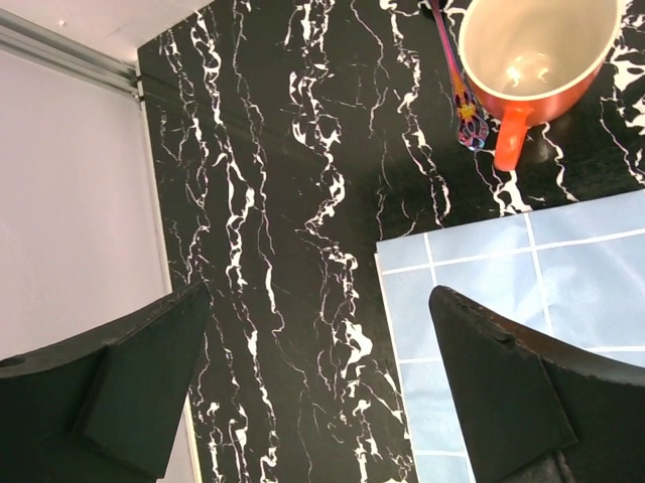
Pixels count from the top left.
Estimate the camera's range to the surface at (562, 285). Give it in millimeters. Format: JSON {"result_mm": 302}
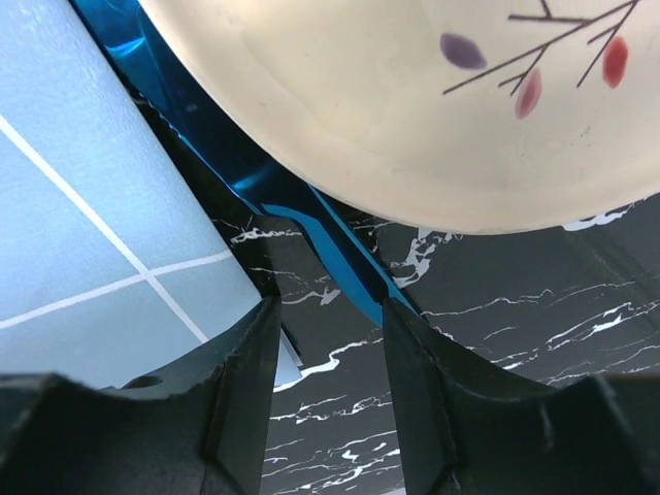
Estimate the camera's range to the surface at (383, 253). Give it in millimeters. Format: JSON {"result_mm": 144}
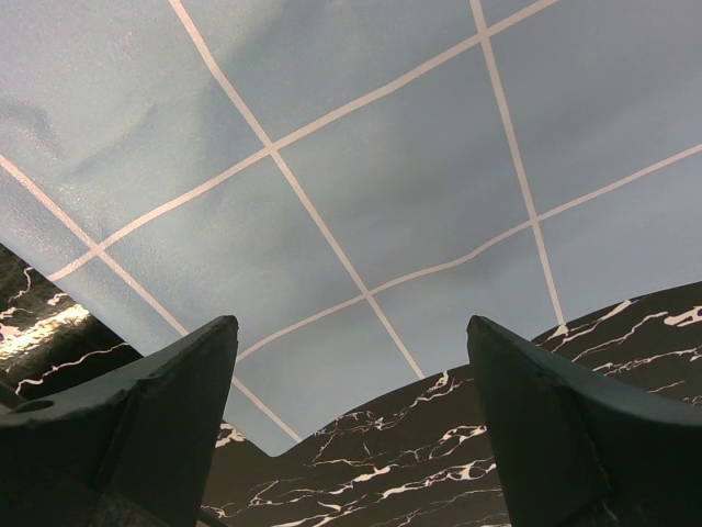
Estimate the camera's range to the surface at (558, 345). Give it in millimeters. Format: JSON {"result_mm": 242}
